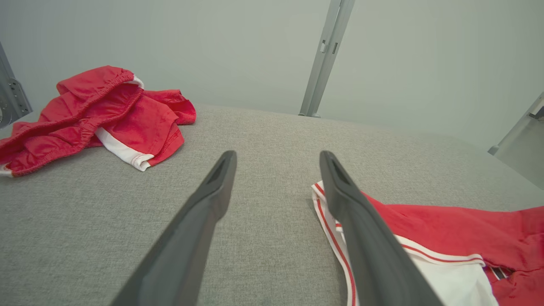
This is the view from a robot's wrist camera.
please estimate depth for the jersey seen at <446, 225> Around 0.252 meters.
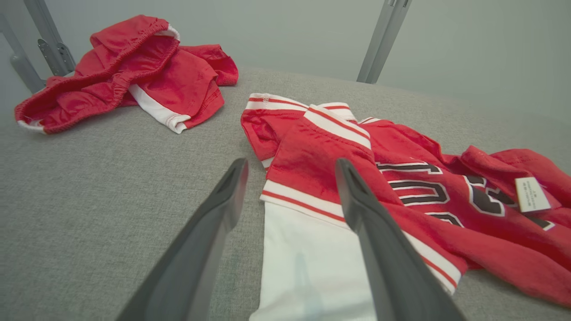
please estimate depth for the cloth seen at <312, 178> Around 0.183 meters.
